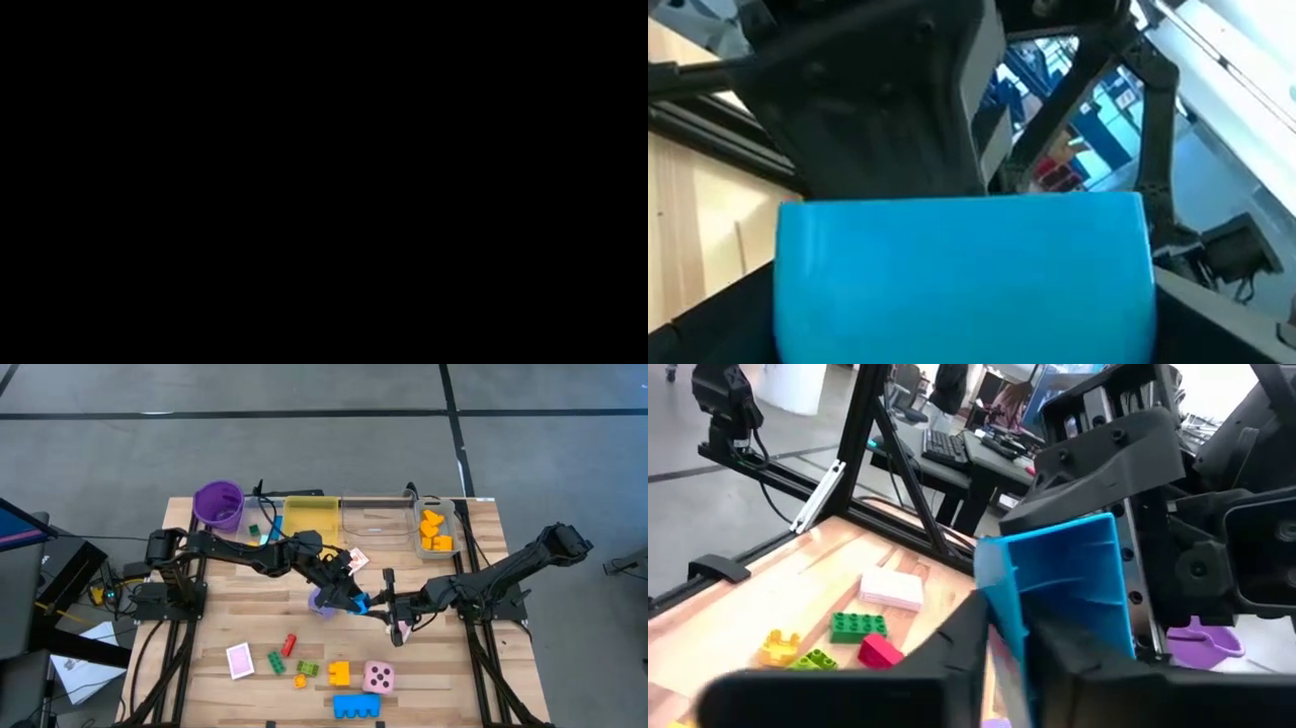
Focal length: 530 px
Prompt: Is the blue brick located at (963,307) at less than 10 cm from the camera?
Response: yes

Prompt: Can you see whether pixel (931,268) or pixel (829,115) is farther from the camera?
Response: pixel (829,115)

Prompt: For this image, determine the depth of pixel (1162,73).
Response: 67.3 cm

